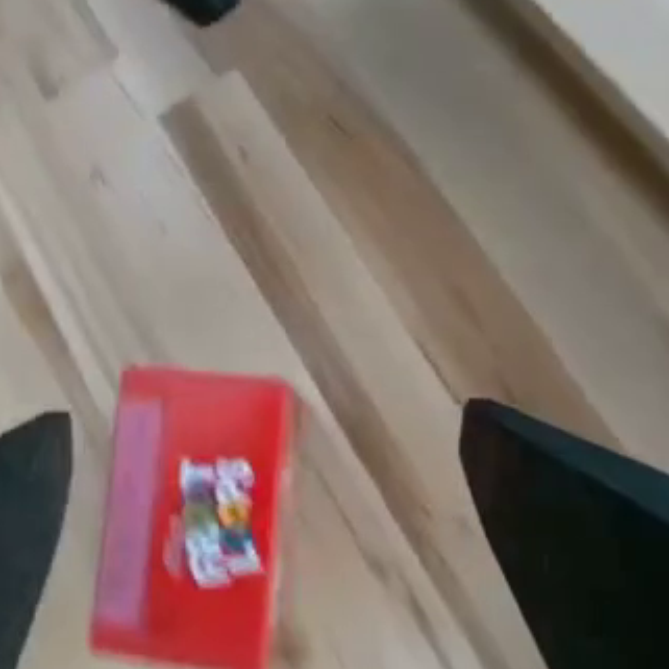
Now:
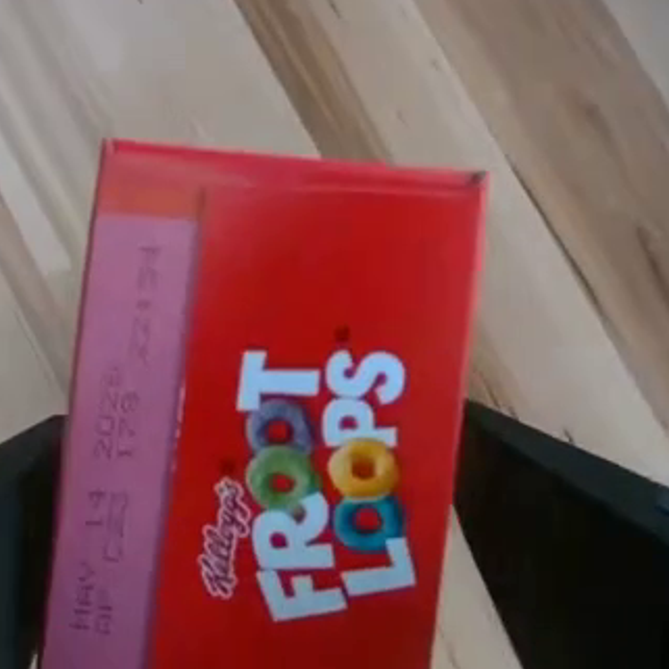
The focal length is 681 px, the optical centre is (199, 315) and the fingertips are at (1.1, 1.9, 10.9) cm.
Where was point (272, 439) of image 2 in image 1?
[193, 499]
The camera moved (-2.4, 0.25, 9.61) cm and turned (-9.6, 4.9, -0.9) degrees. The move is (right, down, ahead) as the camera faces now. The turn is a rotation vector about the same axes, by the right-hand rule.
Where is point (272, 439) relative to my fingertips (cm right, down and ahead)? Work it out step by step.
Same point in image 1: (193, 499)
Lens distortion: small
Corrected for the turn = (193, 499) rotated by (9.6, -4.9, 0.9) degrees = (134, 381)
Parallax in x = 134 - 272 = -138 px
Pixels from centre = 134 - 199 = -65 px
Depth = (focal length · move right - pixels from centre · move ahead) / parallax = (681 · (-2.4) - (-65) · 9.61) / (-138) = (-1634.4 - (-624.65)) / (-138) = -1009.75 / (-138) = 7.3 cm
Right of the camera = (x - centre x) · depth / focal length = (272 - 199) · 7.3 / 681 = 0.8 cm
Down from the camera = (y - centre y) · depth / focal length = (439 - 315) · 7.3 / 681 = 1.3 cm
Offset = (right, down, depth) - fingertips = (0.8, 1.3, 7.3) - (1.1, 1.9, 10.9) = (-0.3, -0.6, -3.6) cm
Would the fingertips close on that exact spot? maybe
